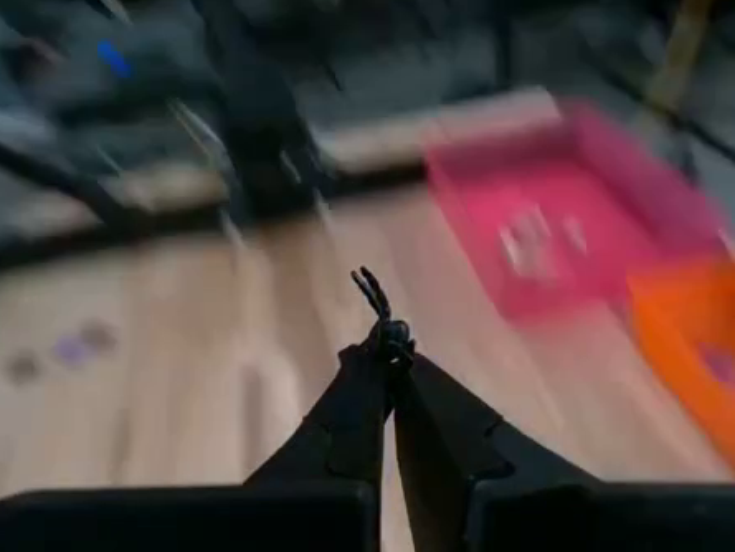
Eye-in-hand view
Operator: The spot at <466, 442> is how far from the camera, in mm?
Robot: About 69 millimetres
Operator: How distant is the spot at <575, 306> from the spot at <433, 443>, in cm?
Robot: About 40.7 centimetres
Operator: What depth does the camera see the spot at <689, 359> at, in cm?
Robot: About 34.5 centimetres
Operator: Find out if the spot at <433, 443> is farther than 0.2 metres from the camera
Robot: No
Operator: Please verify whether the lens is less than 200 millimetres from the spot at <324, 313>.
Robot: No
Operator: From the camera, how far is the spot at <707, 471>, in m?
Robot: About 0.337 metres
